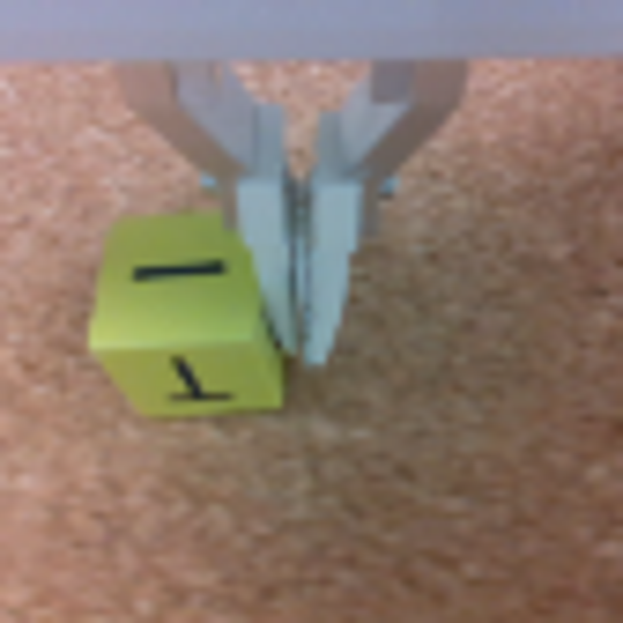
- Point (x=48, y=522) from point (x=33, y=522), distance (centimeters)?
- That's roughly 0.3 centimeters.
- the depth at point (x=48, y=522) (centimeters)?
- Approximately 17.2 centimeters.
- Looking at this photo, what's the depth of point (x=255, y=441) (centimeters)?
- Point (x=255, y=441) sits about 17.8 centimeters away.
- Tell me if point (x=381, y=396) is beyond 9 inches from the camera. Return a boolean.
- False
